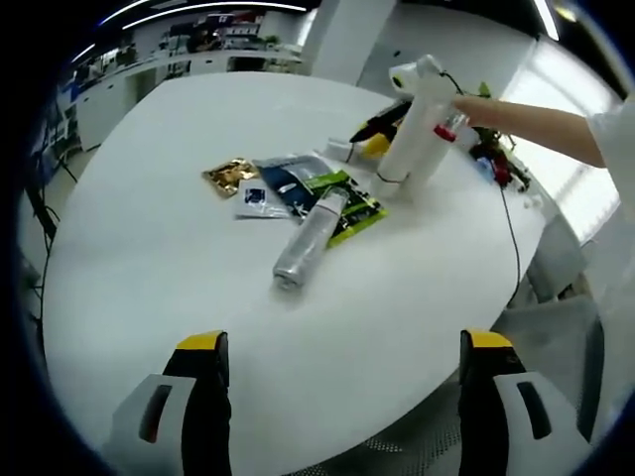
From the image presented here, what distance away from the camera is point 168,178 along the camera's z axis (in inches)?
7.60

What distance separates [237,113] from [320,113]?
20.8cm

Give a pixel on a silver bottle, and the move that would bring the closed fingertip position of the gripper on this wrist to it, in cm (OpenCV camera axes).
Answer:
[310,238], offset (-2.1, -5.5, 5.0)

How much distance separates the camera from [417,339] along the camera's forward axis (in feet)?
0.593

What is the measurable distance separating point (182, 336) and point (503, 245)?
56.9 cm

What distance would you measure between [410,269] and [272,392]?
19.1 centimetres

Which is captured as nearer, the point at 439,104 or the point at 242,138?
the point at 439,104

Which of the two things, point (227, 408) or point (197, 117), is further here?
point (197, 117)

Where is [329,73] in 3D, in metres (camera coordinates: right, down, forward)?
(-0.112, -2.180, 2.031)

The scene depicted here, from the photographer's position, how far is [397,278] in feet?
0.720

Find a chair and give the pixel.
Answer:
[556, 327]

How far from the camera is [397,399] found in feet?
0.458

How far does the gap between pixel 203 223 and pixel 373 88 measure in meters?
3.478

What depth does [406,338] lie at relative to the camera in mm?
179

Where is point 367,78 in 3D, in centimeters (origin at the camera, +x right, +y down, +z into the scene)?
(46.5, -266.1, 258.1)

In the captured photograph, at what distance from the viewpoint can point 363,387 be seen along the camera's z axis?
14.1 cm

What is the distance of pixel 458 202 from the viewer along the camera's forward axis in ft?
1.310

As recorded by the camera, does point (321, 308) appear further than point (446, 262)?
No

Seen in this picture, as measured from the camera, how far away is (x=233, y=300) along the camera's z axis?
0.150m
